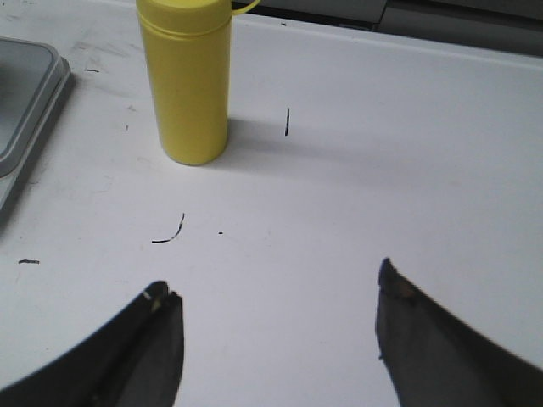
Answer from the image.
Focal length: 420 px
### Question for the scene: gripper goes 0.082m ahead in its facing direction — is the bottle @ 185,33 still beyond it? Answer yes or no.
Yes.

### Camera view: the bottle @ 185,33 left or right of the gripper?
Left.

